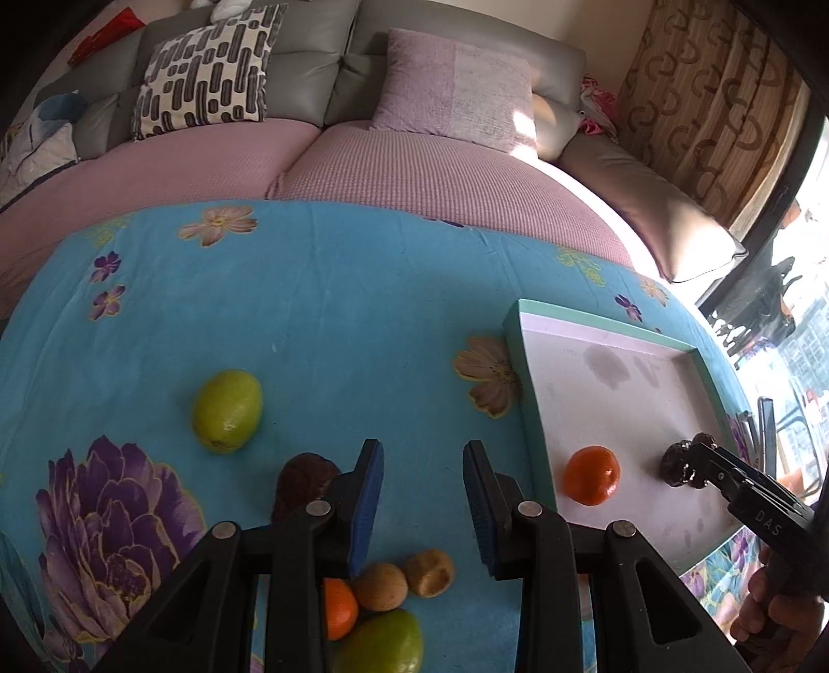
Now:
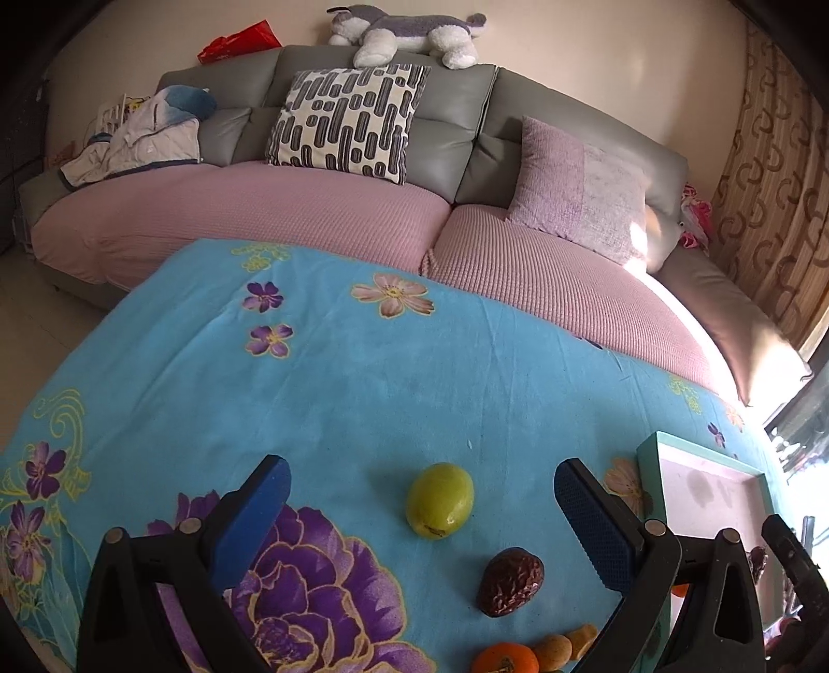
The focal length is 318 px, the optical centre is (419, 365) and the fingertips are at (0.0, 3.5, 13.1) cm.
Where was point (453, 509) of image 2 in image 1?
[230, 417]
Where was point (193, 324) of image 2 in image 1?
[55, 313]
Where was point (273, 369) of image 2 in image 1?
[108, 327]
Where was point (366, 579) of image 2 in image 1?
[173, 503]
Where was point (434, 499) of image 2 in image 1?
[205, 410]
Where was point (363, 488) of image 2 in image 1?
[171, 413]
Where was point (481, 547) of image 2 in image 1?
[282, 455]
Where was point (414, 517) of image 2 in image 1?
[195, 431]
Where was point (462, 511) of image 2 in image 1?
[246, 418]
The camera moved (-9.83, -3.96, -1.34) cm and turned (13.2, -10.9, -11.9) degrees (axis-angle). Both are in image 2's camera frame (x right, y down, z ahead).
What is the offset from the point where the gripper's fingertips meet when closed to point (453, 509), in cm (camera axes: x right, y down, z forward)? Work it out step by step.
Match in image 1: (230, 417)
Lens distortion: too large to triangulate
Depth ≈ 16.5 cm
Right of the camera ≈ 1.9 cm
Down from the camera ≈ 8.1 cm
From the fingertips = (right, down, depth) - fingertips = (1.9, 8.1, 16.5) - (0.0, 3.5, 13.1) = (1.9, 4.6, 3.4) cm
Between the fingers? no
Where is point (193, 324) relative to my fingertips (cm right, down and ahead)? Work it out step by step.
Match in image 1: (55, 313)
Lens distortion: too large to triangulate
Depth ≈ 23.3 cm
Right of the camera ≈ -20.5 cm
Down from the camera ≈ -3.7 cm
From the fingertips = (right, down, depth) - fingertips = (-20.5, -3.7, 23.3) - (0.0, 3.5, 13.1) = (-20.5, -7.2, 10.2) cm
Between the fingers? no
